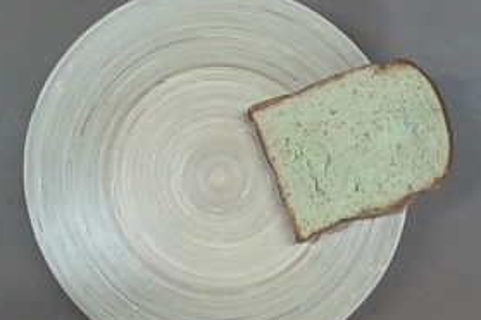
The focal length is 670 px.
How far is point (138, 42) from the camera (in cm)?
52.6
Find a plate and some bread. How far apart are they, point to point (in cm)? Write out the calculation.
Plate: pixel (164, 236), depth: about 55.7 cm
Bread: pixel (359, 141), depth: about 51.1 cm
Gap in the image plane: about 17.4 cm
Depth gap = 55.7 - 51.1 = 4.6 cm
Total distance = sqrt(gap in the image plane^2 + depth gap^2) = sqrt(17.4^2 + 4.6^2) = 18.0 cm
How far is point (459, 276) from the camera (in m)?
0.573
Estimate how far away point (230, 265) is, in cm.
56.2
